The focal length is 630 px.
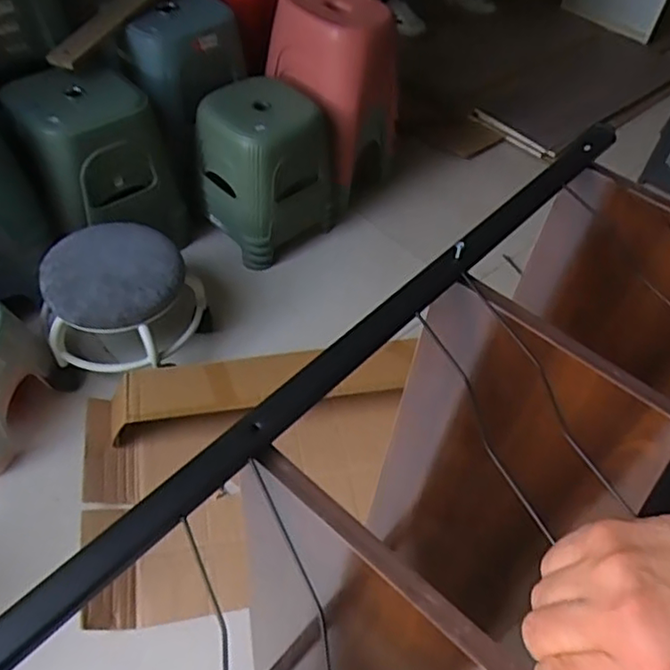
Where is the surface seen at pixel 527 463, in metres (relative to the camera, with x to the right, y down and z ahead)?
(0.175, 0.117, 0.571)

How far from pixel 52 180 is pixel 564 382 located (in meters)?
1.206

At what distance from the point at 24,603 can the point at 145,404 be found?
0.940m

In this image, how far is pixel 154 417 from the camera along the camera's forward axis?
1.220 metres

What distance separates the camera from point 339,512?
37.3 cm

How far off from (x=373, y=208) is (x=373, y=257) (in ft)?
0.482

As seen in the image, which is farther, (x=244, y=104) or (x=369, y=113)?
(x=369, y=113)

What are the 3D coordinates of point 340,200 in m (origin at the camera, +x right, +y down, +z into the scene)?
(0.017, -0.385, 1.786)

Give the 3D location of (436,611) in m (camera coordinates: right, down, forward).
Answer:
(0.055, 0.150, 0.340)

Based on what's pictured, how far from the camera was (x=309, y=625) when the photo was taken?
42.12 inches

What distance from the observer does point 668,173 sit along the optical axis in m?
2.049

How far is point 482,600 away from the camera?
0.744 meters

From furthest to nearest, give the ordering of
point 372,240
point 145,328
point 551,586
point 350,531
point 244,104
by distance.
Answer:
1. point 372,240
2. point 244,104
3. point 145,328
4. point 350,531
5. point 551,586

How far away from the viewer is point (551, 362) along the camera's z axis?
0.474 metres

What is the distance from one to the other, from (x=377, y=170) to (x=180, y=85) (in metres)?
0.589

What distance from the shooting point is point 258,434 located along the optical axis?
382 mm

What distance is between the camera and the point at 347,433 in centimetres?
135.5

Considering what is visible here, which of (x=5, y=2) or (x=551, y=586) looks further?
(x=5, y=2)

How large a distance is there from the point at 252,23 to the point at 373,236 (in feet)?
2.186

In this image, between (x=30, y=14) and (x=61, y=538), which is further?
(x=30, y=14)

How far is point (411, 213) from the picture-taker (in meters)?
1.876

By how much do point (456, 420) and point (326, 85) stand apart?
1.216 metres

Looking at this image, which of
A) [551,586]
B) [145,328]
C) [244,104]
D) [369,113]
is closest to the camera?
[551,586]
